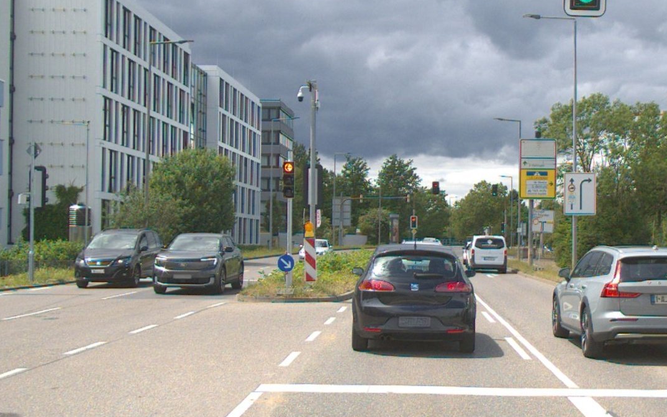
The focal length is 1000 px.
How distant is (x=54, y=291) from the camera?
29298mm

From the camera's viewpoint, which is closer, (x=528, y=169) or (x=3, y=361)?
(x=3, y=361)

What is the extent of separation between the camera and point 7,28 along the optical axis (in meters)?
72.2

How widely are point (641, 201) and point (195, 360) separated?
6882cm

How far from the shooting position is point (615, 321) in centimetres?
1247

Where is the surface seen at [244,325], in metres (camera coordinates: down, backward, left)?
(1.98, -18.07, 1.57)

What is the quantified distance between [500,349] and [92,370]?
568 cm

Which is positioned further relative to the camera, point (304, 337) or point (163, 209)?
point (163, 209)

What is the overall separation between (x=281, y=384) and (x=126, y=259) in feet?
69.8

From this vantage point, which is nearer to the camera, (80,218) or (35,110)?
(80,218)

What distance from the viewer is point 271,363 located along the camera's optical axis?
12.4 m

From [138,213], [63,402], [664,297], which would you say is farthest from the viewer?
[138,213]

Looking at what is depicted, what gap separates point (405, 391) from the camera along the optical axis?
33.3 ft

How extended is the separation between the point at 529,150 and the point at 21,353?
49355mm

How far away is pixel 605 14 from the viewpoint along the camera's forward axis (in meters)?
15.0

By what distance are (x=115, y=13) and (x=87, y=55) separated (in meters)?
4.51

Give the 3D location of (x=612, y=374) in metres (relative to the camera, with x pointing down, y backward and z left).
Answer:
(1.88, -11.66, -3.32)

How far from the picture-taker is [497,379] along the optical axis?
11.2 m

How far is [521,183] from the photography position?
60355 millimetres

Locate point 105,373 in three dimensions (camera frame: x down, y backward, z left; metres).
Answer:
(1.81, -11.78, 2.61)

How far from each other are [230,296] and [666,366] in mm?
16195

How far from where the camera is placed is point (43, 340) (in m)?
15.6

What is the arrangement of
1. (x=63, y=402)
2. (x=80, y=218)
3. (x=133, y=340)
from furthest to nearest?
(x=80, y=218) → (x=133, y=340) → (x=63, y=402)
